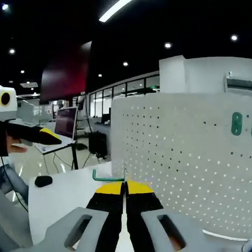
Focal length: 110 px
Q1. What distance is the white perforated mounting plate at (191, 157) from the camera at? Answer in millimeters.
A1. 220 mm

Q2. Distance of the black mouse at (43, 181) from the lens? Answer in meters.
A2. 0.355 m

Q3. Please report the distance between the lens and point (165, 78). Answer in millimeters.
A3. 2489 mm

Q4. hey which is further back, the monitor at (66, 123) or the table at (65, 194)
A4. The monitor

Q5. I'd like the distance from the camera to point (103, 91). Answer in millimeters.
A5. 6126 mm

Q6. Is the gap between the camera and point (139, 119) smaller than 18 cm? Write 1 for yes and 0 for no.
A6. 0

